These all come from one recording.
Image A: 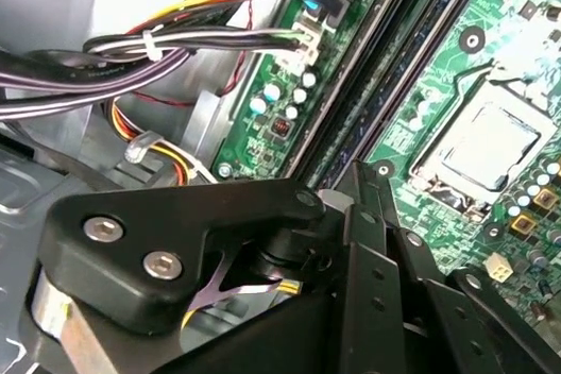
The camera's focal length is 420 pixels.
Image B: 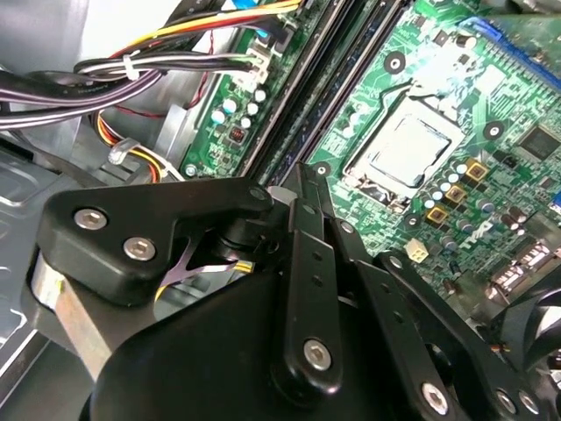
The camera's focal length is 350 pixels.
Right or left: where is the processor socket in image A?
right

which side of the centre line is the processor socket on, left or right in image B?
right

